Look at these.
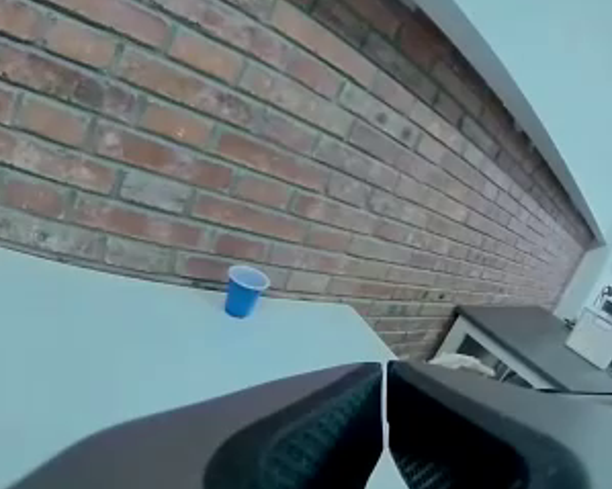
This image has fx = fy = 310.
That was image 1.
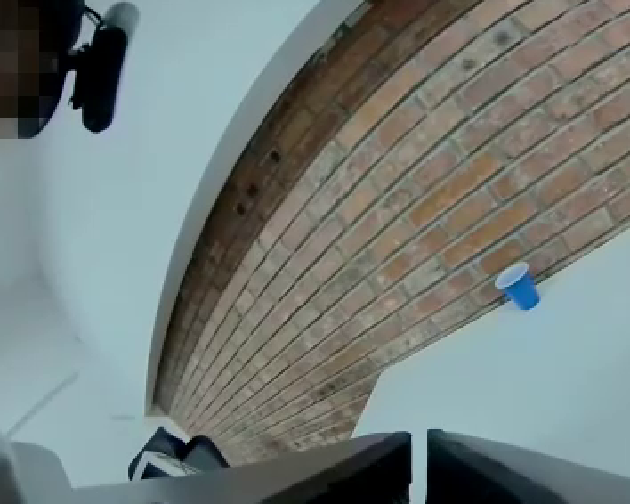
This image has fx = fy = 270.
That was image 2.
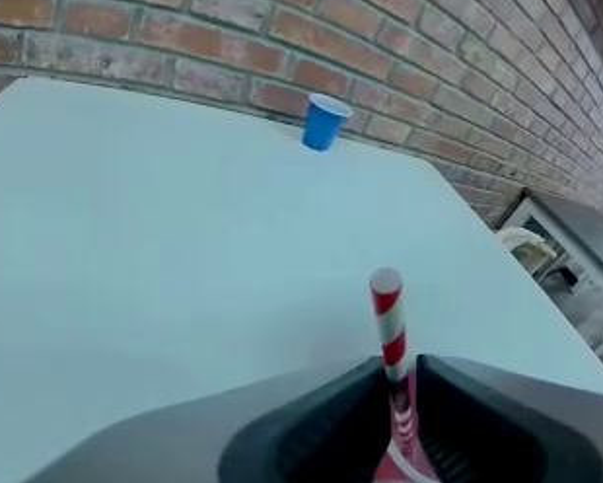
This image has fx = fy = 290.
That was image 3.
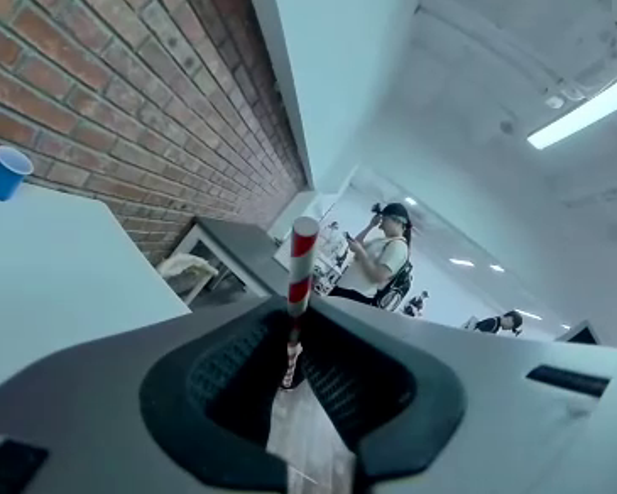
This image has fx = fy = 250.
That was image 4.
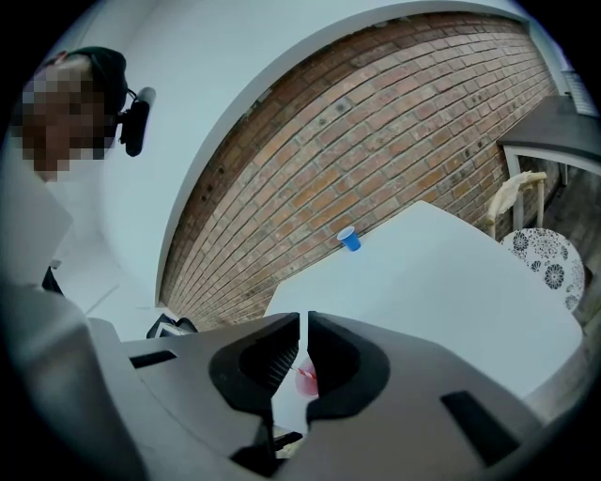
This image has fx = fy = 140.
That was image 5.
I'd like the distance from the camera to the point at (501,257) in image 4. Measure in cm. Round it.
Maybe 320 cm.
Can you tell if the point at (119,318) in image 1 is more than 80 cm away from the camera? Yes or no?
No.
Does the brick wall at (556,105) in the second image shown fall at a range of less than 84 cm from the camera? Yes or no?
Yes.
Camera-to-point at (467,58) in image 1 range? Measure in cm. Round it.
Close to 59 cm.
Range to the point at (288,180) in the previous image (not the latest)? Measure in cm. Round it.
Close to 228 cm.
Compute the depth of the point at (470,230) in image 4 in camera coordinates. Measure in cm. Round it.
319 cm.
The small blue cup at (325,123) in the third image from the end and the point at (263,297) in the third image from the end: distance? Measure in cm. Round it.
Just about 32 cm.
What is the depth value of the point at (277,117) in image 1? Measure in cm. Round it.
56 cm.
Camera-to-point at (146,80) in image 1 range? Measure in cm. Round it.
Its depth is about 45 cm.
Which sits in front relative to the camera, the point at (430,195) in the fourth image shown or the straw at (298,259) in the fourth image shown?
The straw at (298,259) in the fourth image shown.
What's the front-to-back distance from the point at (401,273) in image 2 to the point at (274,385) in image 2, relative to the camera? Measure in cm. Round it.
by 47 cm
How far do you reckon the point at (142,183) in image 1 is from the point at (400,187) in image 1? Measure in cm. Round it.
I get 57 cm.
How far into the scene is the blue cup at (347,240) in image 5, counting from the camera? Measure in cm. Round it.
Estimated at 52 cm.
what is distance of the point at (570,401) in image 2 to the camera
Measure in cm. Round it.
19 cm or so.
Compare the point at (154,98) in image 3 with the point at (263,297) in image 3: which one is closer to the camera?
It's the point at (263,297) in image 3.
